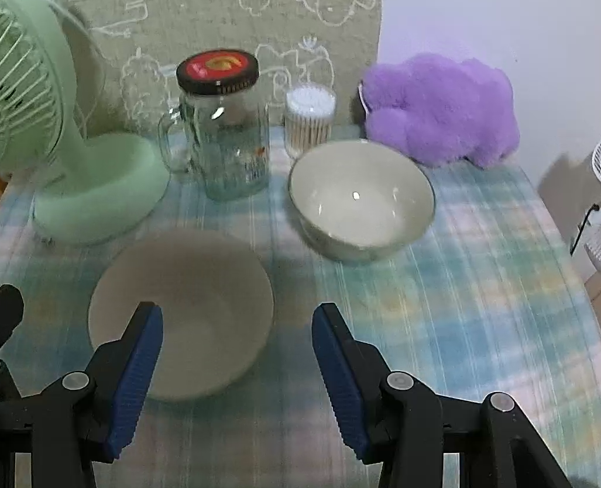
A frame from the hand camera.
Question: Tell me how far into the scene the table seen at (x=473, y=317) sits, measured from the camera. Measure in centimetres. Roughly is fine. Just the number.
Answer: 31

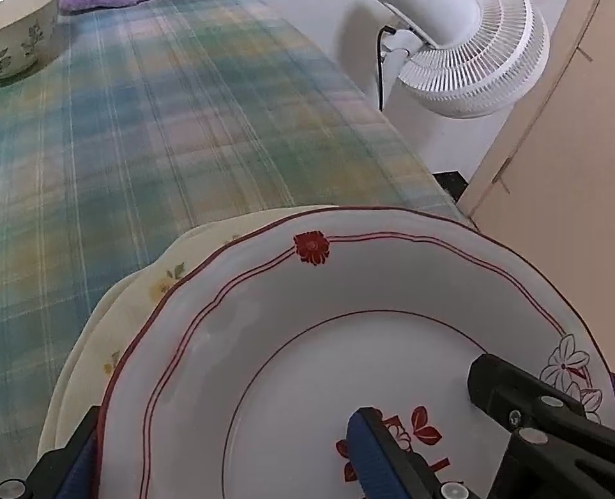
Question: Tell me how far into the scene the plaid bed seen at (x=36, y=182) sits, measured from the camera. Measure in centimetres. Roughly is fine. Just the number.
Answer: 21

